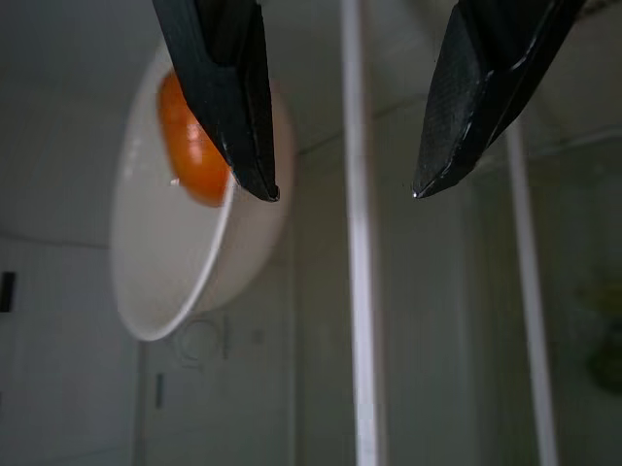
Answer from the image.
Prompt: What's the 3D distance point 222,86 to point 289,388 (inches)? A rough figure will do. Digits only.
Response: 17

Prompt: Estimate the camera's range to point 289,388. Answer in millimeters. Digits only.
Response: 456

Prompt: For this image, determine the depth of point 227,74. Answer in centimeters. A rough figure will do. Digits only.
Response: 7

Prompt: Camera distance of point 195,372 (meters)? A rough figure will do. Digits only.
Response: 0.38

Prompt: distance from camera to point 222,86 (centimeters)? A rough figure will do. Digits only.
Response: 7

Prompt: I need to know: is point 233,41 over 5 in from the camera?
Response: No.

